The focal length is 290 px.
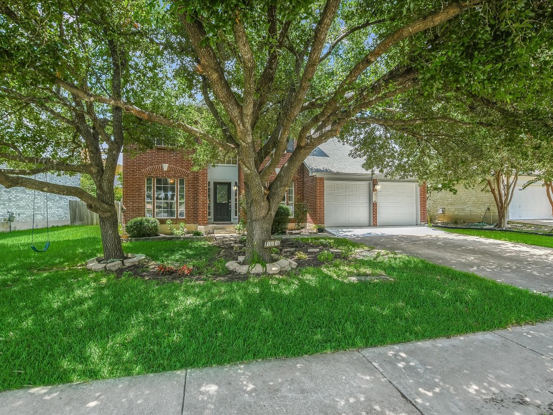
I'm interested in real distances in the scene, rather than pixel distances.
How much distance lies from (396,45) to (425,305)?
472cm

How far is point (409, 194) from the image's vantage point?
48.8 ft

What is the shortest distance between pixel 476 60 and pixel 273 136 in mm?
4578

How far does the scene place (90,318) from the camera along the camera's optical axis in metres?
3.53

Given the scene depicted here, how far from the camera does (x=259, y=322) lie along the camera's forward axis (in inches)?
134

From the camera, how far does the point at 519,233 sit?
12648mm

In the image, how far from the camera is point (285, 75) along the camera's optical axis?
7.29 m

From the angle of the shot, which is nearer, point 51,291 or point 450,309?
point 450,309

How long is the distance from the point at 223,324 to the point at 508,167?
12901mm

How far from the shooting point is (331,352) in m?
2.87

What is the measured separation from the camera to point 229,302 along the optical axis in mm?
4051

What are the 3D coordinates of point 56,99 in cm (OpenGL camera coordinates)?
(-456, 223, -599)

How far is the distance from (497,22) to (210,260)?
662 cm

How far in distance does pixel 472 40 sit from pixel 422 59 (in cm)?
61

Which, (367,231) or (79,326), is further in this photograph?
(367,231)

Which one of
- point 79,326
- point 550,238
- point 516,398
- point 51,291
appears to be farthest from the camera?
point 550,238

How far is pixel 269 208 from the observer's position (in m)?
6.39

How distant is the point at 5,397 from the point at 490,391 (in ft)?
12.4

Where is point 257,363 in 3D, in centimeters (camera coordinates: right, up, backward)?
(-18, -144, -266)

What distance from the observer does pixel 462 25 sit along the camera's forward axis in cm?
432

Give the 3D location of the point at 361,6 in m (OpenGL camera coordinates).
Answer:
(1.74, 4.15, -5.96)

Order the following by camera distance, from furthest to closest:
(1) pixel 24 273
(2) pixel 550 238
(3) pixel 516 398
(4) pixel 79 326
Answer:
(2) pixel 550 238
(1) pixel 24 273
(4) pixel 79 326
(3) pixel 516 398

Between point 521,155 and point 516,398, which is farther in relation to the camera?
point 521,155
